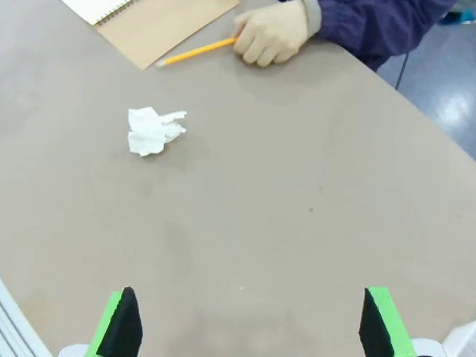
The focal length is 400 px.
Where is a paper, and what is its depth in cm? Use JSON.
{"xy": [153, 129], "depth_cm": 50.6}
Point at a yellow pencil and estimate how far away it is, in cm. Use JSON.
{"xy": [177, 58], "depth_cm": 55.7}
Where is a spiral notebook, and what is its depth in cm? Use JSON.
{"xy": [145, 2], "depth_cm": 61.1}
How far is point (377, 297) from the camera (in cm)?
12.2
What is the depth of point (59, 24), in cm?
59.1
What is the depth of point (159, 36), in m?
0.583
